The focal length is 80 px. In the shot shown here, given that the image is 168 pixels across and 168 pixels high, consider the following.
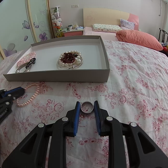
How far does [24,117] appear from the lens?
4.52 inches

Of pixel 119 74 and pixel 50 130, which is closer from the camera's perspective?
pixel 50 130

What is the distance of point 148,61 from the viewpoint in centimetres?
20.4

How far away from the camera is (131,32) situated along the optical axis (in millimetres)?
781

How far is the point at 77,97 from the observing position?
0.461ft

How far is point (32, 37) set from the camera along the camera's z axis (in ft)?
3.54

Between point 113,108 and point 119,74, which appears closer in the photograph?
point 113,108

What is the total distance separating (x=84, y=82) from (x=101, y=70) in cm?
4.6

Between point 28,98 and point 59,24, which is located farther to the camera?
point 59,24

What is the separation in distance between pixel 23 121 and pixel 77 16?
2232 millimetres

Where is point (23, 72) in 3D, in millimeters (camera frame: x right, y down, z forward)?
(-142, -26, 146)

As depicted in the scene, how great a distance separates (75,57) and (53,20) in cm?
203.5

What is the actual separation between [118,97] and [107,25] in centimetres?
189.8

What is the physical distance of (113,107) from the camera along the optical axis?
0.12m

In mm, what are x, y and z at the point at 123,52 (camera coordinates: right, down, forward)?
(137, -112, 238)

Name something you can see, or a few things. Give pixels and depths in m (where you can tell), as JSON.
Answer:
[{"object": "silver ring", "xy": [87, 105]}, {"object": "floral bedspread", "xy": [132, 82], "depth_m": 0.151}]

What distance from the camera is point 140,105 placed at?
117mm

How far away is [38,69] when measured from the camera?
0.659 feet
